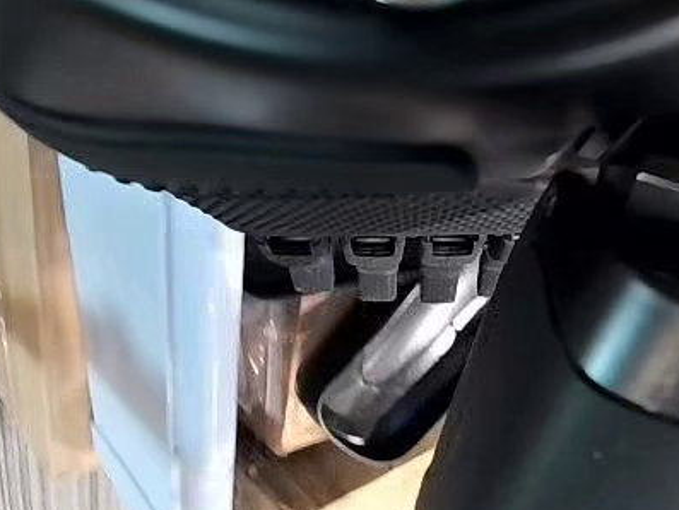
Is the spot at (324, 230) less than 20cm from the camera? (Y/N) Y
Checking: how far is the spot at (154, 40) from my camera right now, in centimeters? 5.1cm
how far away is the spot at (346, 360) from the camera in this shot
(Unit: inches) 14.2in
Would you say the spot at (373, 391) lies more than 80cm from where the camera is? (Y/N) N
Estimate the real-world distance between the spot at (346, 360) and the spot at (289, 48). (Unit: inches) 12.7in
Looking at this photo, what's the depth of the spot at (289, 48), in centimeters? 5.0cm
